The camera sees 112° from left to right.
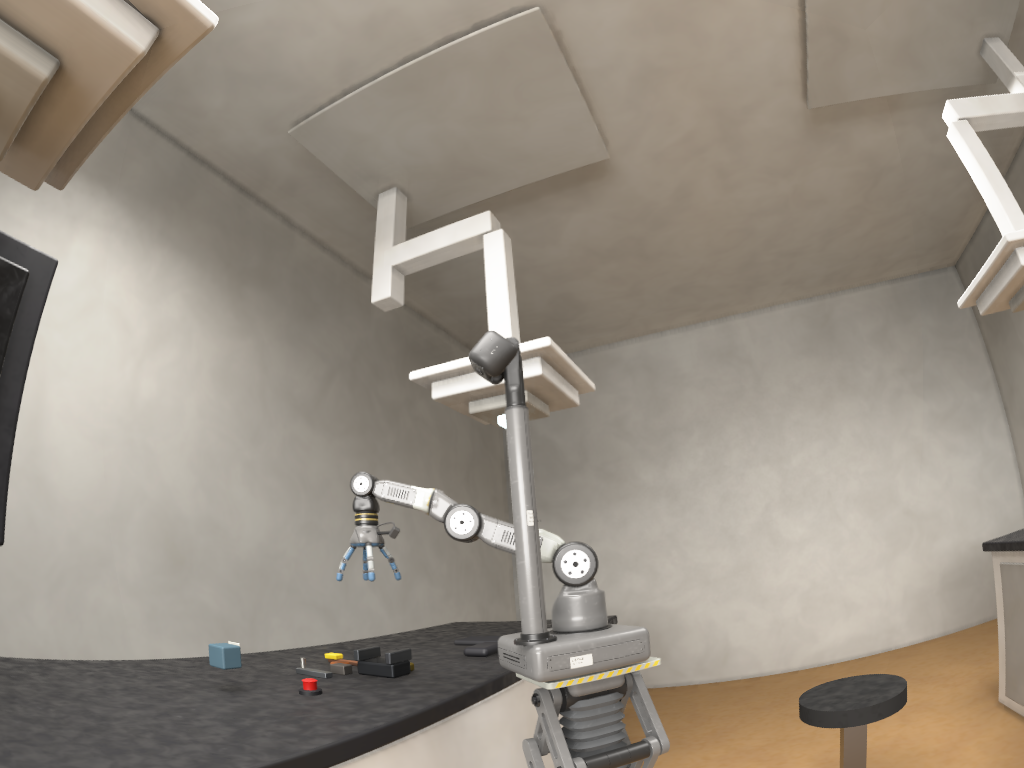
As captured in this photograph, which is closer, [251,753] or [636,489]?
[251,753]

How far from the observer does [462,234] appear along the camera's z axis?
2.308 m

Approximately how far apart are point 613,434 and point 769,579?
1.907 metres

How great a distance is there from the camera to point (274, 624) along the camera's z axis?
215.9 cm

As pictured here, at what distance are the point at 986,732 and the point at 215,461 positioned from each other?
3.805 meters

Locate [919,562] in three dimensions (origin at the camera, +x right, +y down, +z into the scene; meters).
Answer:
(3.344, 1.465, 3.212)

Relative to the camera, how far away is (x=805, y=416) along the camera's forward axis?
3997mm

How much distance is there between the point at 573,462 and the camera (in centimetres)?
477.3

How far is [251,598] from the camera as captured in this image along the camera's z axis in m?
2.084

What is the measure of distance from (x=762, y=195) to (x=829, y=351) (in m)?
1.899

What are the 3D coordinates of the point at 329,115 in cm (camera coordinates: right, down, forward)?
(-83.8, -123.3, 208.9)

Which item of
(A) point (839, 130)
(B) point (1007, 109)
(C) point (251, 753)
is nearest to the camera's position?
(C) point (251, 753)

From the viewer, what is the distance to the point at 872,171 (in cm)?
260.6

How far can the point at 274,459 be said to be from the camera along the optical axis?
2.447 metres

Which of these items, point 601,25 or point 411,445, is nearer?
point 601,25

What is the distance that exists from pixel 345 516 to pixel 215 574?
0.969 metres

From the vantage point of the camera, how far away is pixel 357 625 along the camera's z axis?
105.69 inches

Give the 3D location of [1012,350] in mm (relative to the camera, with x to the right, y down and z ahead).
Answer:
(4114, -275, 2901)

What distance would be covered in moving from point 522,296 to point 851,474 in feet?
10.211

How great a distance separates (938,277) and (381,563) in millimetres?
5296

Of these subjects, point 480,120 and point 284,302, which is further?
point 284,302

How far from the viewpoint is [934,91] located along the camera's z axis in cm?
190.4

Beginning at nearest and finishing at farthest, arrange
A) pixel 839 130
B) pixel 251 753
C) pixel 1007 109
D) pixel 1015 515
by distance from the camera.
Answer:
pixel 251 753 → pixel 1007 109 → pixel 839 130 → pixel 1015 515
